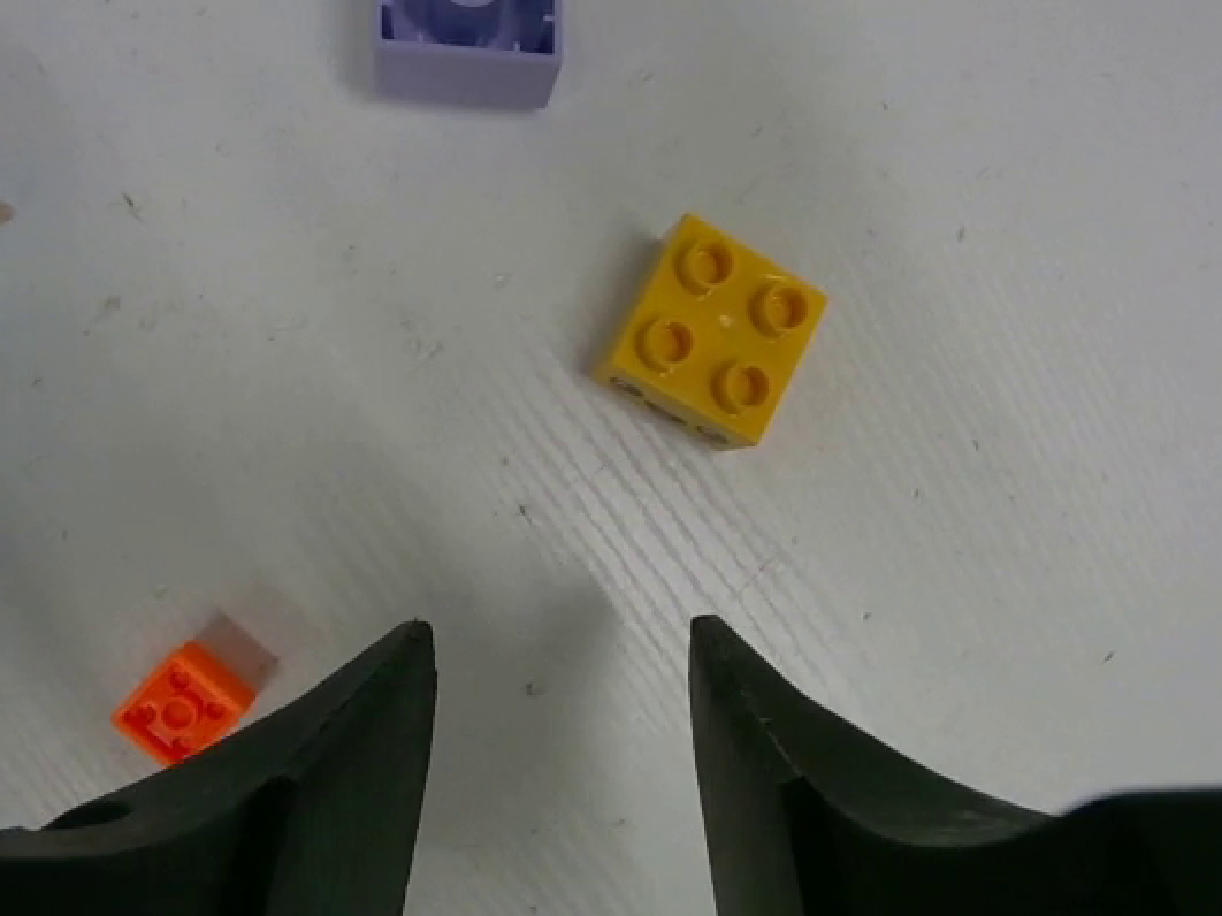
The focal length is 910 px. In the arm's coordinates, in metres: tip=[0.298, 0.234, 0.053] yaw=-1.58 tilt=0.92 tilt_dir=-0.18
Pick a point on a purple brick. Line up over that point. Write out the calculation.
Purple brick: at (468, 31)
Where the gripper would land: (536, 625)
Gap right in the image ≈ -0.014 m
Gap up in the image ≈ 0.105 m
Image right, in the arm's axes = (cos(yaw), sin(yaw)) = (cos(-1.58), sin(-1.58)) = (-0.009, -1.000)
Image up, in the arm's axes = (-sin(yaw), cos(yaw)) = (1.000, -0.009)
Move = gap right × image right + gap up × image up = -0.014 × (-0.009, -1.000) + 0.105 × (1.000, -0.009) = (0.105, 0.013) m
New position = tip + move = (0.298, 0.234) + (0.105, 0.013) = (0.403, 0.247) m
Length of the move = √(0.105² + 0.013²) = 0.106 m
Lined up already (within 0.02 m)? 0.106 ≥ 0.02, so no
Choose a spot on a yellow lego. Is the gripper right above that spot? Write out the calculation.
Yellow lego: at (709, 348)
Where the gripper would land: (536, 625)
Gap right in the image ≈ 0.030 m
Gap up in the image ≈ 0.050 m
Image right, in the arm's axes = (cos(yaw), sin(yaw)) = (cos(-1.58), sin(-1.58)) = (-0.009, -1.000)
Image up, in the arm's axes = (-sin(yaw), cos(yaw)) = (1.000, -0.009)
Move = gap right × image right + gap up × image up = 0.030 × (-0.009, -1.000) + 0.050 × (1.000, -0.009) = (0.050, -0.030) m
New position = tip + move = (0.298, 0.234) + (0.050, -0.030) = (0.348, 0.204) m
Length of the move = √(0.050² + (-0.030)²) = 0.058 m
Lined up (within 0.02 m)? 0.058 ≥ 0.02, so no
